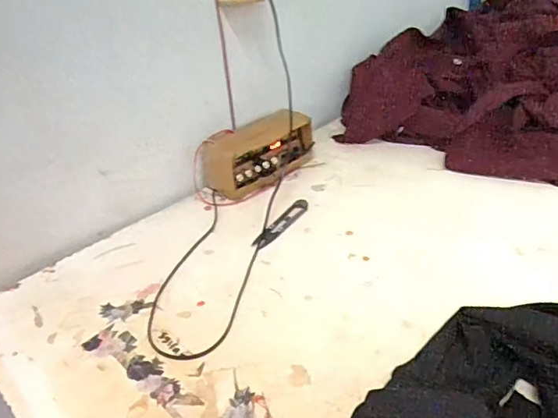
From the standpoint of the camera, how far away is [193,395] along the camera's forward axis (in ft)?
1.504

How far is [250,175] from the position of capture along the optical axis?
0.748 m

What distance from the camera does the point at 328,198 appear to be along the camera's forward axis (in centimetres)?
71.9

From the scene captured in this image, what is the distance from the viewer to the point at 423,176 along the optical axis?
749 millimetres

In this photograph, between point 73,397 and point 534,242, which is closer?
point 73,397

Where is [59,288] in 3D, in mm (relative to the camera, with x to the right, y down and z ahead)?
(-267, 97, 590)

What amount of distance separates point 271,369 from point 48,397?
0.718 ft

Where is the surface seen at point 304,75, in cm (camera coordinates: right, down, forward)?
(4.8, -25.0, 89.9)

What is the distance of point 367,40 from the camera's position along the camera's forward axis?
0.974 metres

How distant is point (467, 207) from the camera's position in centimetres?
67.3

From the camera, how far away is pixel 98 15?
63.1 cm

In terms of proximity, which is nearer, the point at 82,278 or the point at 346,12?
the point at 82,278

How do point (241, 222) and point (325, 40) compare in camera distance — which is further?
point (325, 40)

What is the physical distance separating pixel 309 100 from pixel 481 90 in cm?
30.7

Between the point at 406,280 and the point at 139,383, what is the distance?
313mm

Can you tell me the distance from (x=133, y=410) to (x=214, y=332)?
111mm

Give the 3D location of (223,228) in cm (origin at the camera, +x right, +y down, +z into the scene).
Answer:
(-7.7, 2.8, 67.2)

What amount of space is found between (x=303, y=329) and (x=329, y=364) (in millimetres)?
52

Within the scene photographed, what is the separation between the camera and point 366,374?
458 millimetres

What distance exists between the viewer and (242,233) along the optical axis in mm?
655

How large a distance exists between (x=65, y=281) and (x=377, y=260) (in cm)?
38.6

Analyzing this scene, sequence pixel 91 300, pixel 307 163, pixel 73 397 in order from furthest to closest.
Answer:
pixel 307 163
pixel 91 300
pixel 73 397

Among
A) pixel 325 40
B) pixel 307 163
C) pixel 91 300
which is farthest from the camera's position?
pixel 325 40
